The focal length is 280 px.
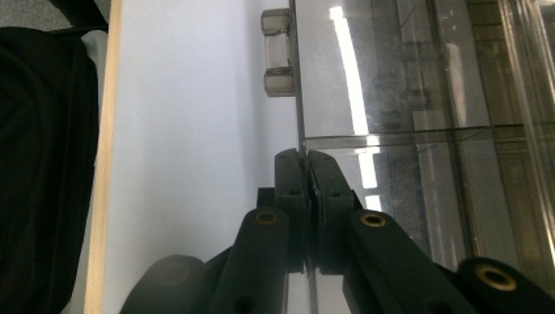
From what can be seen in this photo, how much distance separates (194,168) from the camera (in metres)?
0.185

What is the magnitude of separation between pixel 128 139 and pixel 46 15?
4.488 ft

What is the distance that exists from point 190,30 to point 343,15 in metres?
0.108

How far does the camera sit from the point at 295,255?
0.078 m

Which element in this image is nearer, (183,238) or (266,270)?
(266,270)

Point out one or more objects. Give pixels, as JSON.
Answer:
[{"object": "smoky transparent plastic drawer box", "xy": [393, 98]}]

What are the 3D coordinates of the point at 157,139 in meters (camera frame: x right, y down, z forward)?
(-0.079, -0.012, 0.190)

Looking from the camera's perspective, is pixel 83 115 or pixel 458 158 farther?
pixel 83 115

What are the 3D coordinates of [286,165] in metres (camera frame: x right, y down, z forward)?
(0.003, 0.003, 0.099)

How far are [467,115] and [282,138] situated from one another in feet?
0.381

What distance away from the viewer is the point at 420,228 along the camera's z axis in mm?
166

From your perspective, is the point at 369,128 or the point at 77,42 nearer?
the point at 369,128

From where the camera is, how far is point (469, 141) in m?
0.173

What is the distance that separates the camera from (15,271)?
243 mm

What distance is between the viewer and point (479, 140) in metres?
0.173

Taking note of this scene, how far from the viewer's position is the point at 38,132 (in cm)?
26.2

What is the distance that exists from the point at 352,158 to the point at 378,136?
0.022 m

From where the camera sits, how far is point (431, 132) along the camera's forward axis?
176 millimetres
